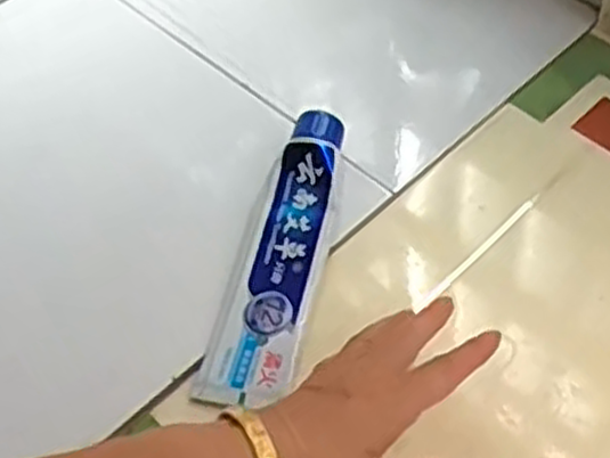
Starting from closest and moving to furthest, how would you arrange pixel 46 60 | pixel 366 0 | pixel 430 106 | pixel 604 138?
pixel 604 138, pixel 46 60, pixel 366 0, pixel 430 106

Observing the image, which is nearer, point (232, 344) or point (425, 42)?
point (232, 344)

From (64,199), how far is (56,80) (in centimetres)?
19.3

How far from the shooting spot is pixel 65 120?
78.4 centimetres

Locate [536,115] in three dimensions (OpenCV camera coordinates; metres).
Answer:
(0.155, -0.076, 0.588)

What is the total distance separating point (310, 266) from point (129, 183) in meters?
0.429

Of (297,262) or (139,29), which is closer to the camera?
(297,262)

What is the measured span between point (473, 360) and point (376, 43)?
2.219ft

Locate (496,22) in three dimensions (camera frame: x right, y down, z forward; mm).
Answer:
(233, -251, 1065)

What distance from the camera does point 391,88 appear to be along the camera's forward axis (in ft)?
3.620

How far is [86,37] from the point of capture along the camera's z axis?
2.182 ft

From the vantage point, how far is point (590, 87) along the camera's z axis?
1.984 feet

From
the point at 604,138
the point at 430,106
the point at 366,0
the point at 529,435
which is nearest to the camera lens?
the point at 529,435

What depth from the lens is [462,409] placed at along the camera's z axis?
461mm

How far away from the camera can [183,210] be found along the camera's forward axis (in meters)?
0.965

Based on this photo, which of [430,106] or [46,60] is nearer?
[46,60]

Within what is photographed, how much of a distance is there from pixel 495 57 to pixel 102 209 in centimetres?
51.6

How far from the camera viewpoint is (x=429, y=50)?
3.534 ft

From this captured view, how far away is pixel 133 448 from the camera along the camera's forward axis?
35.0cm

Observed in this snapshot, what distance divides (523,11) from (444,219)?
1.917ft

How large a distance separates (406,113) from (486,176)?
582mm

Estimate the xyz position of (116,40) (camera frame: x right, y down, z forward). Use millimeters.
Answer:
(-144, -145, 691)

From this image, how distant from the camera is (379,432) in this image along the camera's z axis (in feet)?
1.270
